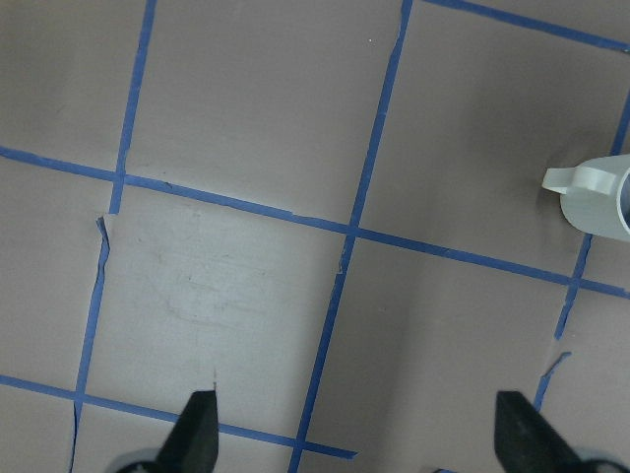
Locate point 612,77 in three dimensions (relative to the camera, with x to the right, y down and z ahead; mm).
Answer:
(292, -158, 451)

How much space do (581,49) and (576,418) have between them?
38.6 centimetres

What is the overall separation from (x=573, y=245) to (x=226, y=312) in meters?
0.366

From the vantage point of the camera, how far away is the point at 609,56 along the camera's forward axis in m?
0.448

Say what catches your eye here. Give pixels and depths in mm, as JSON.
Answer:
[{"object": "cup", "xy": [595, 192], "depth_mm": 395}]

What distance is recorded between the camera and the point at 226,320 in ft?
1.556

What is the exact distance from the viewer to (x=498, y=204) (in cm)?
46.5

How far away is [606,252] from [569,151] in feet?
0.374

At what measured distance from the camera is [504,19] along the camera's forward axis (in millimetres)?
442

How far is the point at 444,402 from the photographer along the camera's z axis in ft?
1.607

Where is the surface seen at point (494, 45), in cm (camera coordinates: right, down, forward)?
(17.2, -18.6, 44.5)

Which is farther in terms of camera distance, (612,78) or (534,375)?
(534,375)

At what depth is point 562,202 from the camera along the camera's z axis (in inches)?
18.10

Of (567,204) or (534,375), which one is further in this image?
(534,375)

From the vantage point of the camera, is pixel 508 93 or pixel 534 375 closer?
pixel 508 93

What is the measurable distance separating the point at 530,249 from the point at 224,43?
0.370m

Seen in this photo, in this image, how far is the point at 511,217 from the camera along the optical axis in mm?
466

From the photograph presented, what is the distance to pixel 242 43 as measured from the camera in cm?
44.1
